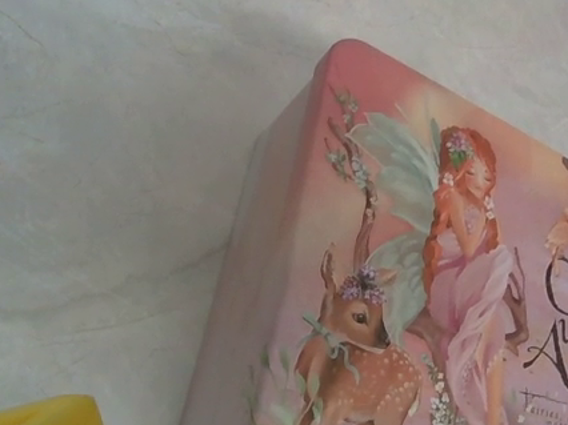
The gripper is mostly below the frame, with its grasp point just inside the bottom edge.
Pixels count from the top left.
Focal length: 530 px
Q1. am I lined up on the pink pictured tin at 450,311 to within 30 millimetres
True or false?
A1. false

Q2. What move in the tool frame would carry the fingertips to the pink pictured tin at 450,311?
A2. right by 33 millimetres, down by 42 millimetres, forward by 94 millimetres

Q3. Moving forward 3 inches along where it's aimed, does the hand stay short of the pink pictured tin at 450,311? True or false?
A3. true

